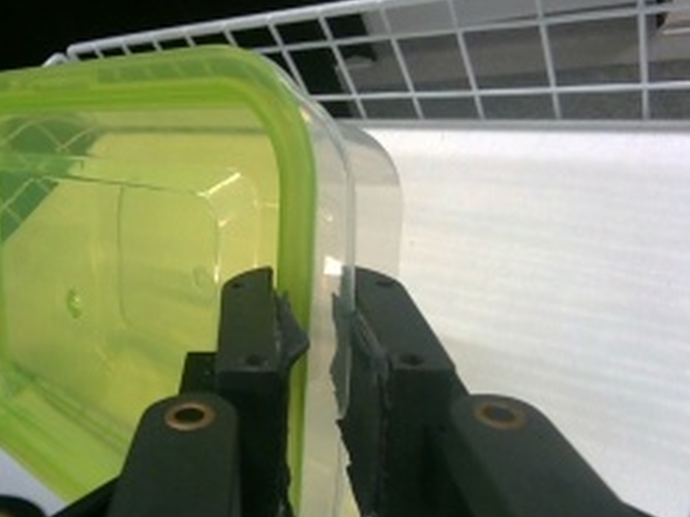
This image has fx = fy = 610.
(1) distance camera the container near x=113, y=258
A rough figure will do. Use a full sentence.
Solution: Measured from the camera, the container near x=113, y=258 is 185 millimeters away.
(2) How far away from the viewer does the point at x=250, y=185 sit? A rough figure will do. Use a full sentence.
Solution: The point at x=250, y=185 has a depth from the camera of 153 millimeters.
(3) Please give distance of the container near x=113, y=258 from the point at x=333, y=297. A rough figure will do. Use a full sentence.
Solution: The direct distance between the container near x=113, y=258 and the point at x=333, y=297 works out to 114 millimeters.
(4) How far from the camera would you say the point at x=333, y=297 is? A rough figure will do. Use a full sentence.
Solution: From the lens, the point at x=333, y=297 is about 96 millimeters away.
